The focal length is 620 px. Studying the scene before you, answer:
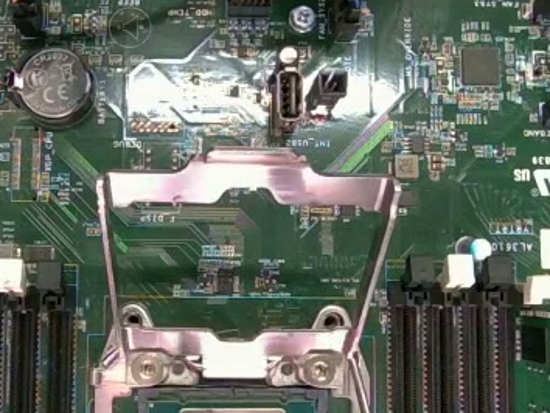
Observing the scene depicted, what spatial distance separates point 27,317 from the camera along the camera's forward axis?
16.0 centimetres

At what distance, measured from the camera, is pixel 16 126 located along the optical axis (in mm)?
170

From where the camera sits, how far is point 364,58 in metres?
0.185

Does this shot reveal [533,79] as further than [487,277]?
Yes

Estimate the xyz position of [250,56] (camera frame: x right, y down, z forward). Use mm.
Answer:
(-7, -43, 181)

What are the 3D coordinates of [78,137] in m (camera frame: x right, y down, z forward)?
(-0.056, -0.020, 0.172)

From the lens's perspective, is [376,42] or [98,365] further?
[376,42]

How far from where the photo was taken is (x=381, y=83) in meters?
0.184

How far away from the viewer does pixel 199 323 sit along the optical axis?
169 millimetres

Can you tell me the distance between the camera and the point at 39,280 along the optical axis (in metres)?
0.152

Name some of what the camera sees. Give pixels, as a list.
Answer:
- cpu cover (246, 182)

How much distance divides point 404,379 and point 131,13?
130 mm

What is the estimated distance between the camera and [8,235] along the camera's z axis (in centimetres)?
16.6

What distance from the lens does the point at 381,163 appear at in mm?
181

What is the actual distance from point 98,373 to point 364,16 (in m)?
0.128

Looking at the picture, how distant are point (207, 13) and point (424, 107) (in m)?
0.069

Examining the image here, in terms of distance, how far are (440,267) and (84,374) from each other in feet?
0.327
